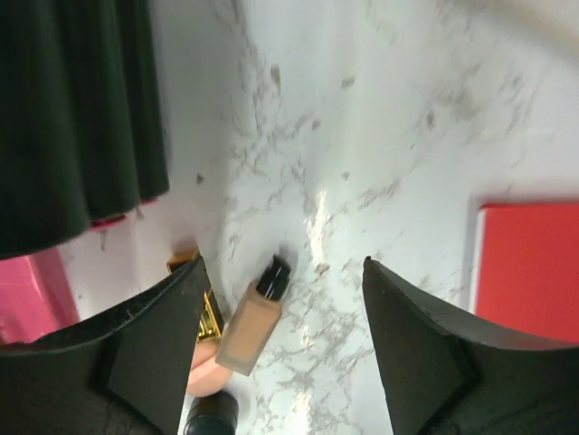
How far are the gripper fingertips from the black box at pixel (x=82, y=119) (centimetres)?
10.9 centimeters

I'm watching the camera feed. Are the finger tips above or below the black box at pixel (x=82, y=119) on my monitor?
below

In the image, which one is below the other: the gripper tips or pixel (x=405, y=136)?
the gripper tips

